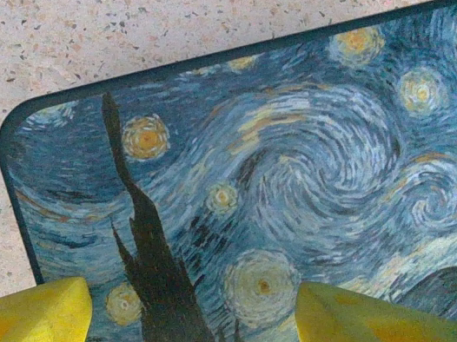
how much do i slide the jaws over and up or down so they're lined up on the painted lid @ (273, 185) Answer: Approximately 2.4 centimetres to the right and 2.5 centimetres up.
